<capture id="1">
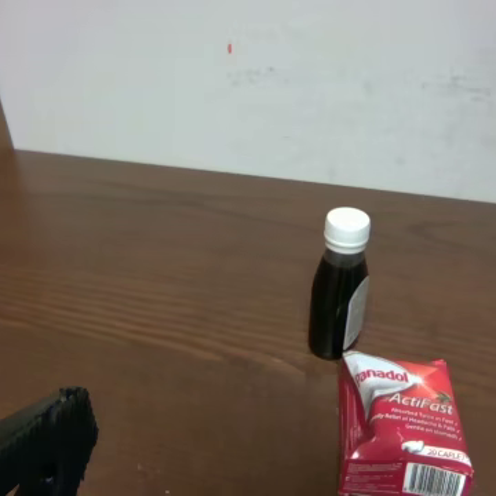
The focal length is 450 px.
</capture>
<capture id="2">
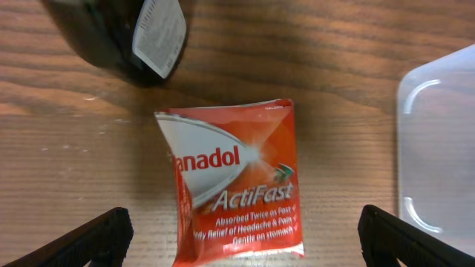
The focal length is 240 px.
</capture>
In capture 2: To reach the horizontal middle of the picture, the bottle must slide right.
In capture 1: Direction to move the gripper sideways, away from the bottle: left.
